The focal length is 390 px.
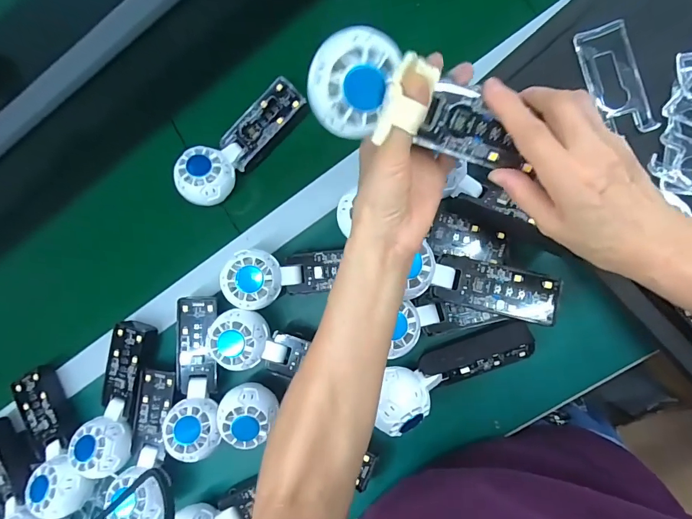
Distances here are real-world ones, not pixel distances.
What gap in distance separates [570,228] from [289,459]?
0.232m

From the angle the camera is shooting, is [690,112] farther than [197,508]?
No

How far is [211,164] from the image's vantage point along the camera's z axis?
0.425m

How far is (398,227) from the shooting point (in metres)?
0.260

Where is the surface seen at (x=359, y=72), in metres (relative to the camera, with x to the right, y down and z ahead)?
(0.008, -0.112, 0.234)

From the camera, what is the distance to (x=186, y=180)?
41.5 centimetres

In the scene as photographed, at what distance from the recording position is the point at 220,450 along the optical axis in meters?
0.506

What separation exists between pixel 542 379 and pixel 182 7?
768 millimetres

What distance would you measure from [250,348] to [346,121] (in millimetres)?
250

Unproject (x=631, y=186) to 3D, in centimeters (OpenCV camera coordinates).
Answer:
(16.6, -4.2, 22.7)

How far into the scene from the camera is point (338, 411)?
262mm

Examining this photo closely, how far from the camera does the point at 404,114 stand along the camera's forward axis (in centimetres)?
23.1

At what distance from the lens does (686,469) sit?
1.293ft

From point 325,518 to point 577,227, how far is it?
24.0cm

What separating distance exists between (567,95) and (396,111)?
0.109 metres

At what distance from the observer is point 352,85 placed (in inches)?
9.32

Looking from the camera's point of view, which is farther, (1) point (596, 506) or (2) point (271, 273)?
(2) point (271, 273)

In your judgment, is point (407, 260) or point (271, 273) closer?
point (407, 260)

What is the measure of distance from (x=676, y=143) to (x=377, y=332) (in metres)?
0.328

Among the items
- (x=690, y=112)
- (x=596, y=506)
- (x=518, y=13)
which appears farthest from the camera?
(x=518, y=13)

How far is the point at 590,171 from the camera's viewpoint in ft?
0.728

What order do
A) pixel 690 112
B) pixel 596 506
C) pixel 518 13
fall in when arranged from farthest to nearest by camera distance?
pixel 518 13, pixel 690 112, pixel 596 506

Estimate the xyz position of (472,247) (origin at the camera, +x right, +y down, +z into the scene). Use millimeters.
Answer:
(124, -12, 381)
